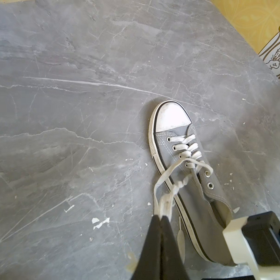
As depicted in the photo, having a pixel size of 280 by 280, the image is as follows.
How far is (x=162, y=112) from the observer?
0.266 metres

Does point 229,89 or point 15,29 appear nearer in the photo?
point 15,29

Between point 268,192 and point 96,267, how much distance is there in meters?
0.340

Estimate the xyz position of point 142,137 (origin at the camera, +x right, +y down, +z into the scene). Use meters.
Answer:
(0.007, -0.004, 0.290)

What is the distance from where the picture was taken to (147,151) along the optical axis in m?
0.283

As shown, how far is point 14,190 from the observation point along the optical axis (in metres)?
0.236

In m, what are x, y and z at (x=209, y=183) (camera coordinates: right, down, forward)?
(0.103, 0.059, 0.219)

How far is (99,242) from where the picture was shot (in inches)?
9.07

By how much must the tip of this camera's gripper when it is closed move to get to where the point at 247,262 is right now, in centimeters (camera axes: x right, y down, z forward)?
(8.5, 5.6, 3.7)

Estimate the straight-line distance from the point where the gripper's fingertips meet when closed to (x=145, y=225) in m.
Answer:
0.167

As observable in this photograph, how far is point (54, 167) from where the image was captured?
25.2 cm

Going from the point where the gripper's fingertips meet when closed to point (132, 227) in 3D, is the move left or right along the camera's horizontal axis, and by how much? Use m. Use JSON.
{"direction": "left", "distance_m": 0.021}

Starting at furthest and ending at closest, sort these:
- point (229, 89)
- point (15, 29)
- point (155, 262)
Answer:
point (229, 89) > point (15, 29) > point (155, 262)

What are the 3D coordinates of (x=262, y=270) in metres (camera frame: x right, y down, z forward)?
(0.105, 0.105, 0.125)

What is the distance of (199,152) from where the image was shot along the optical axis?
240mm

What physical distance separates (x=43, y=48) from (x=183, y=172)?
13.28 inches

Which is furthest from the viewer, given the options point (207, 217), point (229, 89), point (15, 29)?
point (229, 89)

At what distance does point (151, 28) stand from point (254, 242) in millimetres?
443

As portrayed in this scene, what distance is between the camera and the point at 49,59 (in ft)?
1.021

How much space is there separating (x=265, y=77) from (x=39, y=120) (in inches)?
22.45

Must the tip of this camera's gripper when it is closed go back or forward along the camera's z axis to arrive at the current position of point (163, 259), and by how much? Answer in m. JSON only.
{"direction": "back", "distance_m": 0.031}

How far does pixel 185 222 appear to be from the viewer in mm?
242

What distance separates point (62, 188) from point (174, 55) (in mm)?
354

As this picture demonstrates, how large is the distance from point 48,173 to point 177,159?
0.196 m

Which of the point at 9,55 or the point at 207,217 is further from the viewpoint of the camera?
the point at 9,55

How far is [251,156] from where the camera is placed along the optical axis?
0.320 metres

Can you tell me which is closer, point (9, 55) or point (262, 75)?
point (9, 55)
